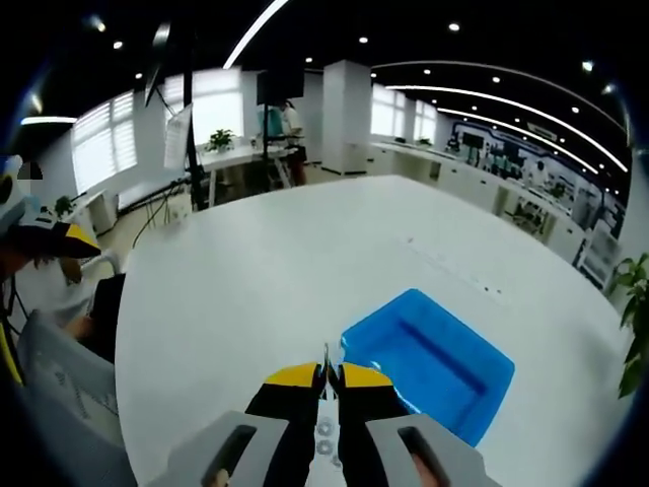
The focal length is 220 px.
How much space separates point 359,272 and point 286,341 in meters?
0.170

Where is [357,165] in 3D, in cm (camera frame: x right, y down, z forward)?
(59.5, -183.6, 388.4)

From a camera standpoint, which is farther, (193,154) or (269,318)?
(193,154)

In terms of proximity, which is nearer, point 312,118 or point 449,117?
point 312,118

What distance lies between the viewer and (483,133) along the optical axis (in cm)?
386.4

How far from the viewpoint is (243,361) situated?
21.0 cm

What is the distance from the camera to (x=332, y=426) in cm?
15.7

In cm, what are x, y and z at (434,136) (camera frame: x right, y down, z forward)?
(318.4, -365.6, 501.0)

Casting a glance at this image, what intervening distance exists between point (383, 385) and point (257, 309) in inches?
9.10

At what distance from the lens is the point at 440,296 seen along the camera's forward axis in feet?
0.997

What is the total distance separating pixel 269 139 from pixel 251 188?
0.999 meters

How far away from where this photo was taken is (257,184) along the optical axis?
2.314m

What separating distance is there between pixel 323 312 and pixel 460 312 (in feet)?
0.681

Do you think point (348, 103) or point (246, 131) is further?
point (246, 131)

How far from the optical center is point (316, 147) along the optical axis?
4144mm

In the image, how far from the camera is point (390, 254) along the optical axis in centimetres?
40.0

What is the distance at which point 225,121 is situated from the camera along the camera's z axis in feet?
9.751
